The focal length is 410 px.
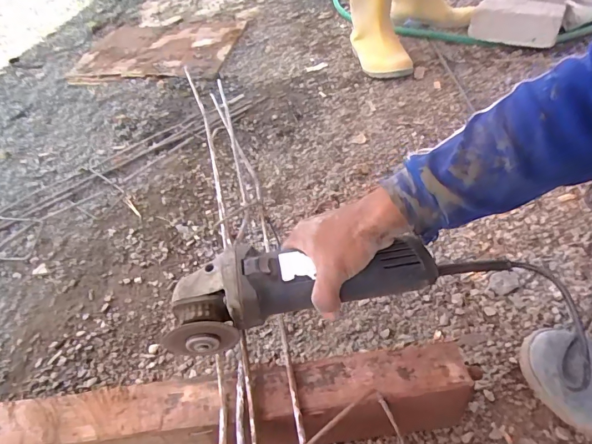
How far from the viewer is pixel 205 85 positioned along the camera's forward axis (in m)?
1.051

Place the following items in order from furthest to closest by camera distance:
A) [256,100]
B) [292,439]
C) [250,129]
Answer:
[256,100]
[250,129]
[292,439]

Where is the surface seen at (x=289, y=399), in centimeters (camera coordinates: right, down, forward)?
(-0.7, 17.1, 39.4)

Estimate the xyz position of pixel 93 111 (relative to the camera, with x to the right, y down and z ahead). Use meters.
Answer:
(-0.486, -0.266, 0.981)

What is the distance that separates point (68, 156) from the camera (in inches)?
34.50

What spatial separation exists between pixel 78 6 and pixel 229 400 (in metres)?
1.666

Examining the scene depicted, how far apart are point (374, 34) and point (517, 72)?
36.2cm

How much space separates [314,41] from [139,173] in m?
0.705

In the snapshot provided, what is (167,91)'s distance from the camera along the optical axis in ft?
3.382

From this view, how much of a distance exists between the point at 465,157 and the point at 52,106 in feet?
3.421

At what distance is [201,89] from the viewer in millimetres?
1039

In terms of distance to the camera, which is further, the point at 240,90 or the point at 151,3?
the point at 151,3

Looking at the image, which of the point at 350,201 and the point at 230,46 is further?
the point at 230,46

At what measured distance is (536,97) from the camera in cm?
32.6

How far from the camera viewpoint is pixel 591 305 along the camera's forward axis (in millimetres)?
532

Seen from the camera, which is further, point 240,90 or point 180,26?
point 180,26

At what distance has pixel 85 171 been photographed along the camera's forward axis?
31.48 inches

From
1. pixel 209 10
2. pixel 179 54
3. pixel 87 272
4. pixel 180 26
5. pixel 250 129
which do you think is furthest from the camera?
pixel 209 10

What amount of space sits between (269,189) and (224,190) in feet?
0.283

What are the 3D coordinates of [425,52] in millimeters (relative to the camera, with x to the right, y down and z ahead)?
(354, -465, 1121)

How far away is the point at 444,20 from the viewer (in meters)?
1.219

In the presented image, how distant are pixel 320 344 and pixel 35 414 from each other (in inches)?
12.61

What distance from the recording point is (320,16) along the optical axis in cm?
137.1
